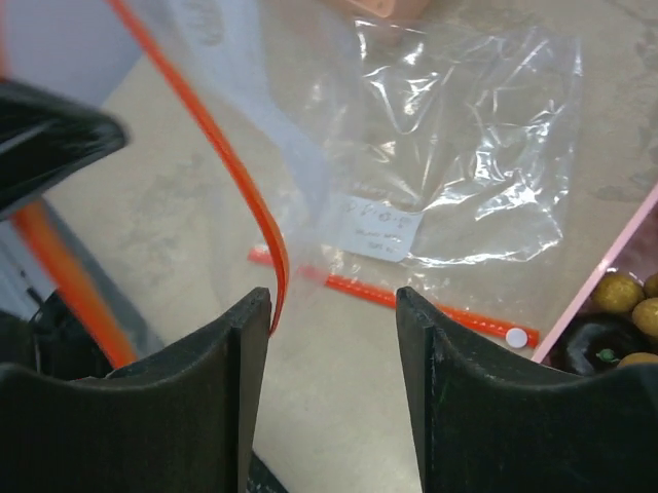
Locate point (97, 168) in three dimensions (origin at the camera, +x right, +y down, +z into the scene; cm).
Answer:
(-29.9, -10.4, 50.1)

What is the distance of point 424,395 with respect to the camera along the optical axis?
0.098 meters

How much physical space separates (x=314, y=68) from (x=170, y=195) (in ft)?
0.703

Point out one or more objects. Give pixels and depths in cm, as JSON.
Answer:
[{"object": "dark ball", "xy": [586, 344], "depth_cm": 26.2}]

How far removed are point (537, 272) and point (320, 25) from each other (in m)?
0.346

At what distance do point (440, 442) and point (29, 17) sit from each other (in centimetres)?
60.0

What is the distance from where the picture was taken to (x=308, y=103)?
428 mm

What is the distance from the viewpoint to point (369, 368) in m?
0.353

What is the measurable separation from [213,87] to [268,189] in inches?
6.20

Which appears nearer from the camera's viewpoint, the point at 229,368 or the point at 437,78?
the point at 229,368

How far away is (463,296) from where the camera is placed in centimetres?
34.0

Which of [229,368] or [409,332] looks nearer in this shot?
[229,368]

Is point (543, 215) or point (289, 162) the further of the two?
point (289, 162)

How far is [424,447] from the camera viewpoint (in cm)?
9.7

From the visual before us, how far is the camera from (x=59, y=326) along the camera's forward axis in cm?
44.2

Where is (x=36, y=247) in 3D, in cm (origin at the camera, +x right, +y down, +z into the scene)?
(-13.3, -0.2, 17.6)

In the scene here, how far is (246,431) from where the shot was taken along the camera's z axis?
0.104 metres

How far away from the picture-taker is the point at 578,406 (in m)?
0.041
